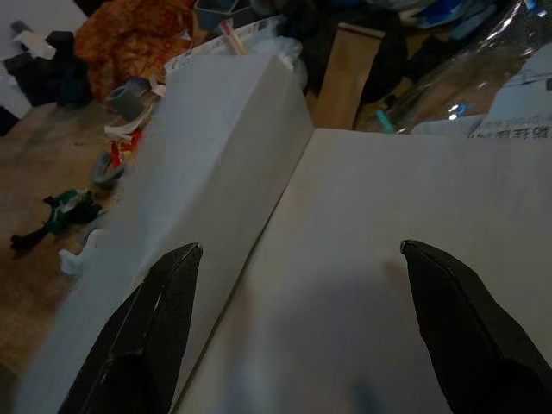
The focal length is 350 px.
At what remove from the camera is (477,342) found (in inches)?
2.73

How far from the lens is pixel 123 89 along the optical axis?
0.458m

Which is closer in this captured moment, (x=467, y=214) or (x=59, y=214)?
(x=467, y=214)

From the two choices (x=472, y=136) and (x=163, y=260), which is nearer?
(x=163, y=260)

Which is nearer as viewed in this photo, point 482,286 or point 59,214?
point 482,286

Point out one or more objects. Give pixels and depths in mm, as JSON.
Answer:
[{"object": "sheet", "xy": [362, 260], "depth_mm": 145}]

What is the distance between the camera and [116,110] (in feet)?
1.506

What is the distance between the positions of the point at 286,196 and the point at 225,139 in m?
0.053

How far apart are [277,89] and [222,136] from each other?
0.045 metres

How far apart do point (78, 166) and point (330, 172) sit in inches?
16.44

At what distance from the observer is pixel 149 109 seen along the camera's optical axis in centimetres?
45.9

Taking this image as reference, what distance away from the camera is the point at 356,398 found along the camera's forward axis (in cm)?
11.2

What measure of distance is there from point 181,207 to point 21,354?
10.50 inches

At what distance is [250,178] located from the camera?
17.4 centimetres

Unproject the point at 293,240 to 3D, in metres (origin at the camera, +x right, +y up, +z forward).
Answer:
(0.009, -0.019, 0.174)

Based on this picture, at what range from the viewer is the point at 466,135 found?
0.169 m

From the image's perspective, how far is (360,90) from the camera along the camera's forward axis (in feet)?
0.796

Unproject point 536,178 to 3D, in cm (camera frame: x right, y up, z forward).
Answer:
(10.0, 0.9, 13.4)
